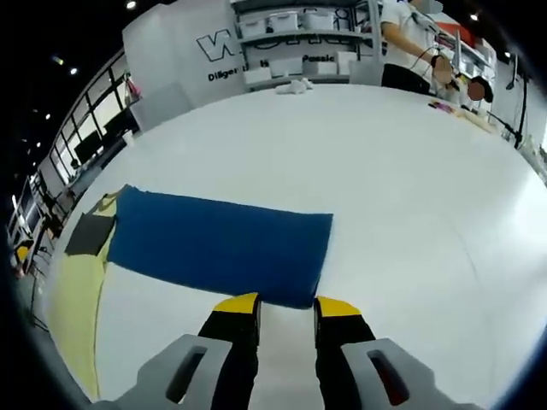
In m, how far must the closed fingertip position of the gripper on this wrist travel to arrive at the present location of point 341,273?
0.035

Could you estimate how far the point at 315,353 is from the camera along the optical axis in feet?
0.308

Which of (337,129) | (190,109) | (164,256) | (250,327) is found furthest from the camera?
(190,109)

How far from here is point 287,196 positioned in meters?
0.199

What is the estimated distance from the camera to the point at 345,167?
0.221m

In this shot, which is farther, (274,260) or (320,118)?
(320,118)

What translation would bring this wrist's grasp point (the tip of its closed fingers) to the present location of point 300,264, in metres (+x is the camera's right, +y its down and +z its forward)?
(0.002, -0.014, 0.014)

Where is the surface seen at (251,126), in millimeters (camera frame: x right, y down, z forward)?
(-73, -198, 375)

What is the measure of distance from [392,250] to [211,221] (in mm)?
184

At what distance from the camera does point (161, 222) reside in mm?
201

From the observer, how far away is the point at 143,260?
16.3 centimetres

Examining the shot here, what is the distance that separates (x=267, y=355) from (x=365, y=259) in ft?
0.351

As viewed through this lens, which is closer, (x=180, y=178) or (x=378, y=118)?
(x=180, y=178)

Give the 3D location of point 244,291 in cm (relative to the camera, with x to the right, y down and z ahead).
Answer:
(-3.1, 6.2, 13.2)

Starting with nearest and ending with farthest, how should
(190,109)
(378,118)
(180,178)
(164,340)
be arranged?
(164,340), (180,178), (378,118), (190,109)

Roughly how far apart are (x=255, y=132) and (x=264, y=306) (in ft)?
1.065

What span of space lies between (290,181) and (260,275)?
12.0cm

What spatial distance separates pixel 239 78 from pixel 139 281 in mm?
2607

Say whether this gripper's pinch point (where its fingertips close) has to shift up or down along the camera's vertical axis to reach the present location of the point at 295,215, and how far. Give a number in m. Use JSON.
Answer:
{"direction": "up", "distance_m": 0.053}

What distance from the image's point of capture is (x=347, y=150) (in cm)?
24.9

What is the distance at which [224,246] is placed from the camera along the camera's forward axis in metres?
0.164

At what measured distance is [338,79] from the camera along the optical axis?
1828 millimetres

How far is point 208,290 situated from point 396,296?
15.3 cm

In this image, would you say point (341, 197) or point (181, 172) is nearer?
point (341, 197)

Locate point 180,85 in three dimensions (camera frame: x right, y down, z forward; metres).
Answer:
(-0.808, -1.003, 0.981)

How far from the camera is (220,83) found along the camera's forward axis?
189.3 cm

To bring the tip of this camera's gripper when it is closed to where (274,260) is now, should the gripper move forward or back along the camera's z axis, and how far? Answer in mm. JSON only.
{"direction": "forward", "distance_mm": 20}
